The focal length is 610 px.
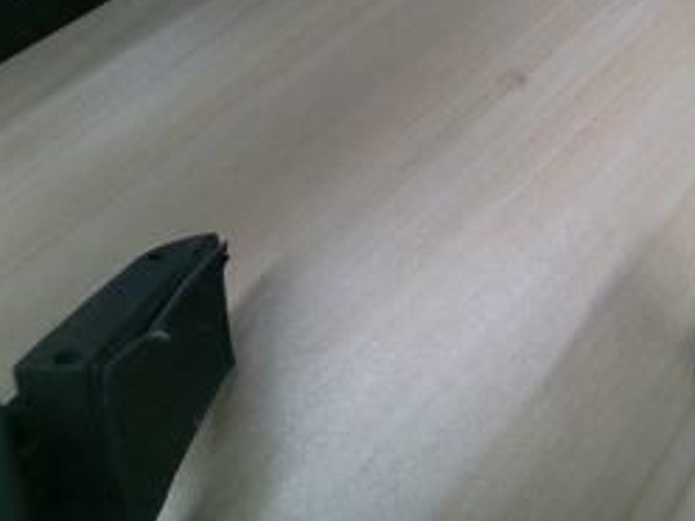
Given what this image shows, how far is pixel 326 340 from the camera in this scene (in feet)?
0.35

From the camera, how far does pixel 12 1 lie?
133 mm

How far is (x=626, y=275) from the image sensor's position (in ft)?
0.35

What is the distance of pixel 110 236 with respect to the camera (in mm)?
118

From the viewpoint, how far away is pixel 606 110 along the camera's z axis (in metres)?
0.12

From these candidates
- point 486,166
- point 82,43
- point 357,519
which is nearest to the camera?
point 357,519

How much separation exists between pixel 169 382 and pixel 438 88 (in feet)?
0.28

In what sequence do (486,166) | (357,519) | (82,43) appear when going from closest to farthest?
(357,519), (486,166), (82,43)

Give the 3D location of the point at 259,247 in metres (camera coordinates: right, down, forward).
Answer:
(-0.016, -0.002, 0.114)

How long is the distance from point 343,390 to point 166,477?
35 mm

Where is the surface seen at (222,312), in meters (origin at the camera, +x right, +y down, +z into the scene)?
(-0.018, 0.007, 0.091)

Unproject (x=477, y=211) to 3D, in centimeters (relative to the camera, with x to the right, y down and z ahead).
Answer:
(2.5, -0.9, 11.4)

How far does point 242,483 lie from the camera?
9.7 centimetres

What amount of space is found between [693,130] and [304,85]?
3.23 inches

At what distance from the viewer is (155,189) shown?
0.12m

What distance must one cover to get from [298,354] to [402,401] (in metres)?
0.02

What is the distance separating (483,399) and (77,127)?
0.319ft

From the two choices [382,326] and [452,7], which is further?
[452,7]

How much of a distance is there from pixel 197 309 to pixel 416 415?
3.9 cm

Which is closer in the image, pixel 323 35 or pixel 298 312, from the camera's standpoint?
pixel 298 312

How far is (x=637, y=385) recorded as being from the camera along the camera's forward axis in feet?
0.32

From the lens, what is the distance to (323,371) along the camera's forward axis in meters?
0.10
